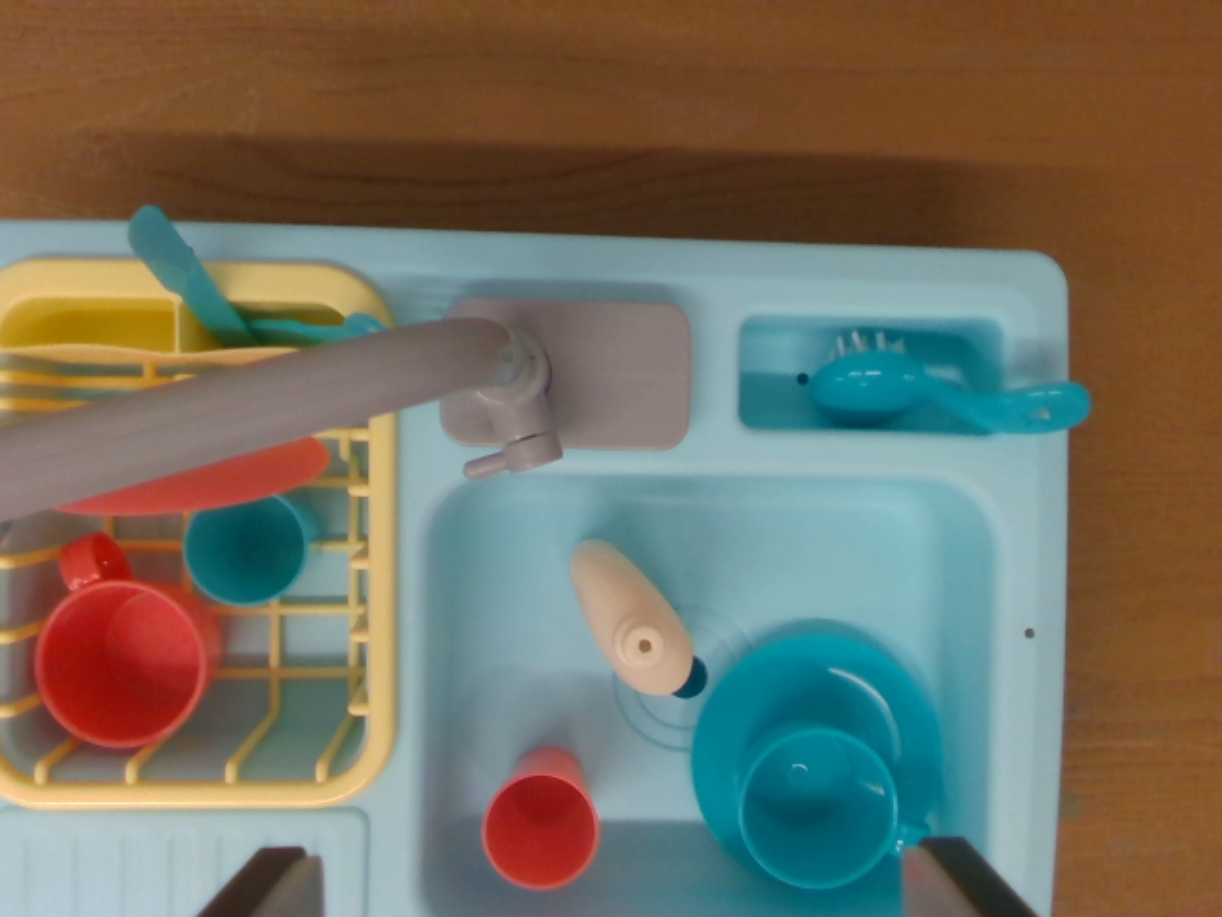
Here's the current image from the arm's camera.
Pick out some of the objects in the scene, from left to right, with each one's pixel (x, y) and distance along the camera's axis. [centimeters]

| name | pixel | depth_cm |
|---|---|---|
| gray toy faucet | [113, 444] | 22.2 |
| red cup | [123, 661] | 45.4 |
| blue spoon | [151, 235] | 34.7 |
| blue cup | [241, 554] | 43.5 |
| blue spoon | [266, 331] | 41.2 |
| red plate | [285, 467] | 37.7 |
| yellow dish rack | [298, 709] | 45.9 |
| red cup | [541, 830] | 43.8 |
| beige soap bottle | [640, 635] | 36.8 |
| blue cup | [818, 807] | 43.6 |
| blue bowl | [850, 686] | 45.3 |
| blue spoon | [865, 386] | 42.1 |
| light blue toy sink | [944, 551] | 45.4 |

